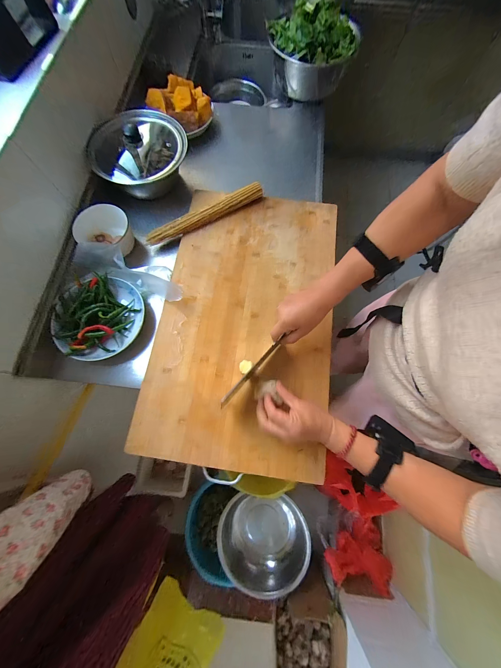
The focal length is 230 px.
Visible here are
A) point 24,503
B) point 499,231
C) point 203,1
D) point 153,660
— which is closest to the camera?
point 499,231

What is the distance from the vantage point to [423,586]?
85.3cm

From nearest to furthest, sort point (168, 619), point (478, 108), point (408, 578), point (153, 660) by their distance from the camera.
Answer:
point (153, 660)
point (168, 619)
point (408, 578)
point (478, 108)

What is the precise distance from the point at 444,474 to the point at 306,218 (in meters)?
0.579

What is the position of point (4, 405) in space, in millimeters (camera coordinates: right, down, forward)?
(-482, 139, 444)

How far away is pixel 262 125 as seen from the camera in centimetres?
69.0

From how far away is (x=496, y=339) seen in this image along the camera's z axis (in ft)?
0.588

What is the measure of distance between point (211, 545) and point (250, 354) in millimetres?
948

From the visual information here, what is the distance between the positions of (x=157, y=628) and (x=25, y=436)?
1.725 feet

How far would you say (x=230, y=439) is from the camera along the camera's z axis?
444mm

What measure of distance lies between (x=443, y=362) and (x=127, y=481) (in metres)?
0.821

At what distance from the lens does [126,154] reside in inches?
23.92

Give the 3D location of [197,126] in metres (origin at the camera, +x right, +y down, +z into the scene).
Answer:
(-0.152, -0.596, 0.654)

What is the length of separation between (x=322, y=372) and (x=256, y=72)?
1.174 metres

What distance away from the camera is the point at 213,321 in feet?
1.661

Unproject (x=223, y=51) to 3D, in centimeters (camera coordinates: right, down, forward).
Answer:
(-9.9, -104.4, 83.8)

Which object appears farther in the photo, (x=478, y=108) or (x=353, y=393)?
(x=478, y=108)

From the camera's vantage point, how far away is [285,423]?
14.63 inches

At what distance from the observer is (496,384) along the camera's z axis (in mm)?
170

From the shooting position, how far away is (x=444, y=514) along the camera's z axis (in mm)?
278

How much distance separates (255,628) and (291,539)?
66.7cm

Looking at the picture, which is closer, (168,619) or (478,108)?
(168,619)

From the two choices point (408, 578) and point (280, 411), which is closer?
point (280, 411)
